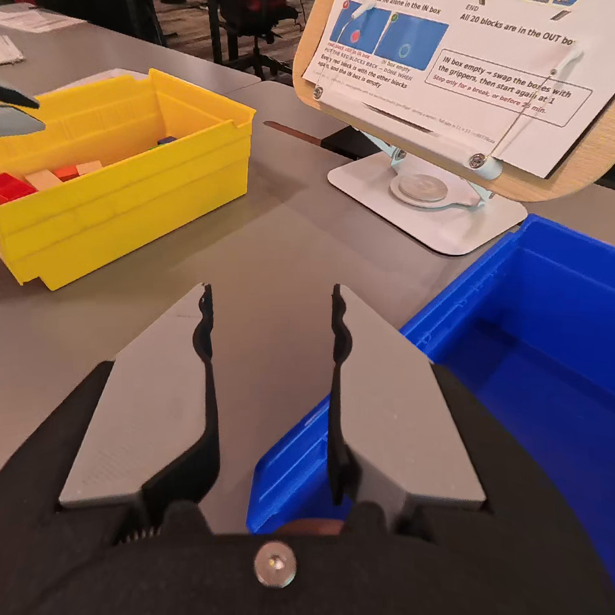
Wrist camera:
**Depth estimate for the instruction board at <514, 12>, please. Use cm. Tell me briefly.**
The depth of the instruction board at <514, 12> is 30.7 cm.

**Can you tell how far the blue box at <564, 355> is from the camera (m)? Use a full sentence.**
Measured from the camera, the blue box at <564, 355> is 0.322 m away.

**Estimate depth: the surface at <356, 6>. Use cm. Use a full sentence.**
The estimated depth of the surface at <356, 6> from the camera is 38.3 cm.

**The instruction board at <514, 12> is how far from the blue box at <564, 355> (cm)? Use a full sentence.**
The distance separating the blue box at <564, 355> and the instruction board at <514, 12> is roughly 27.8 cm.

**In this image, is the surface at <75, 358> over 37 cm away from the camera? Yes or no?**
no

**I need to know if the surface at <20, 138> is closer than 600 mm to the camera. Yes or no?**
yes

